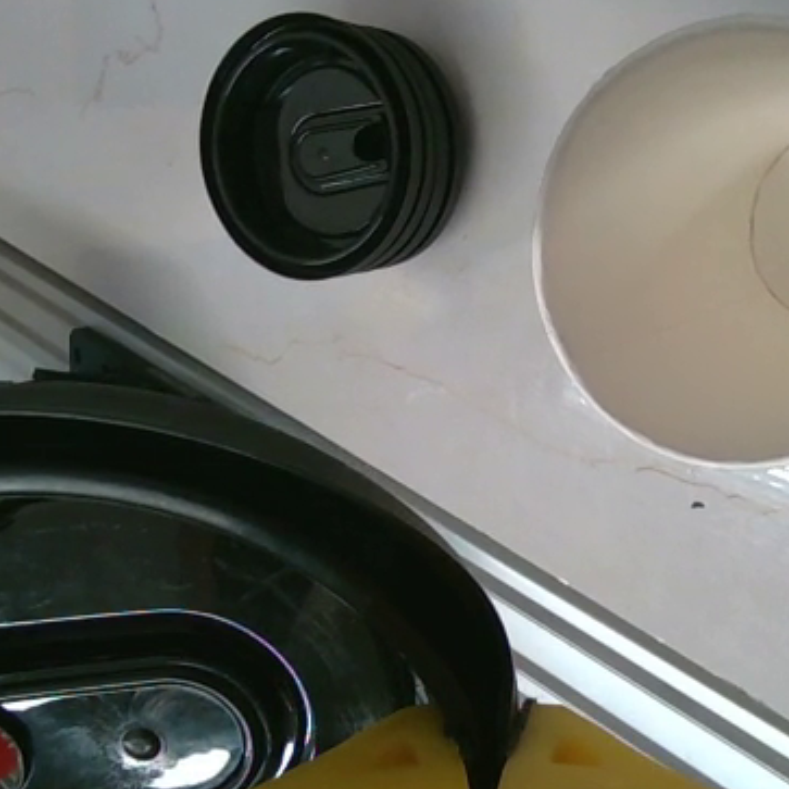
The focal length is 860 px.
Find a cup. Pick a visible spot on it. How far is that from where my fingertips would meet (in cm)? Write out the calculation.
Where the fingertips would meet: at (484, 753), depth ≈ 9.4 cm
Cup: at (753, 240), depth ≈ 26.6 cm
Forward = object depth - fingertip depth = 26.6 - 9.4 = 17.2 cm
Right of the fingertips ≈ 8.6 cm
Down from the fingertips ≈ -9.9 cm
Straight-line distance = √(forward² + right² + down²) = √(17.2² + 8.6² + (-9.9)²) = 21.6 cm
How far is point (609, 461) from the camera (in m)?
0.33
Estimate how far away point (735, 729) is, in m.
0.32
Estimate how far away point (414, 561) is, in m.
0.08
